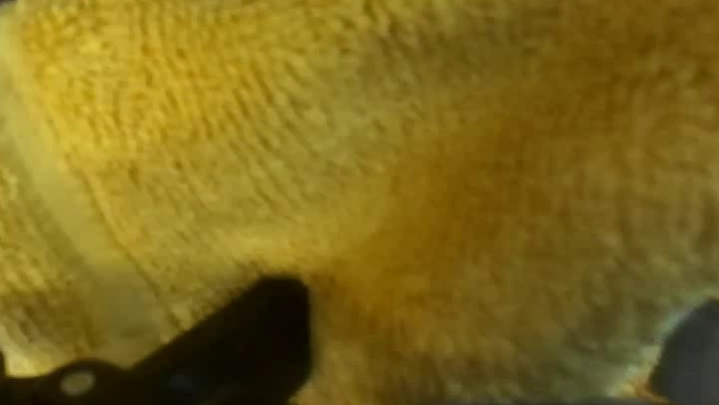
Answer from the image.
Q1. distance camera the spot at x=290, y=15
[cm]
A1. Its depth is about 10.8cm.

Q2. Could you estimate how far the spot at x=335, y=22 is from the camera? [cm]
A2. It's 10.7cm away.

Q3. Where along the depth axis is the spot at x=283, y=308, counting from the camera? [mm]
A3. I'd say 124mm.

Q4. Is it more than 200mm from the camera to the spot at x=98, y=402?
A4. no

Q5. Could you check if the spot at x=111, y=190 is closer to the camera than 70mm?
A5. no

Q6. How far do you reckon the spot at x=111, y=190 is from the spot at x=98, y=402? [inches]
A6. Estimated: 1.6in.

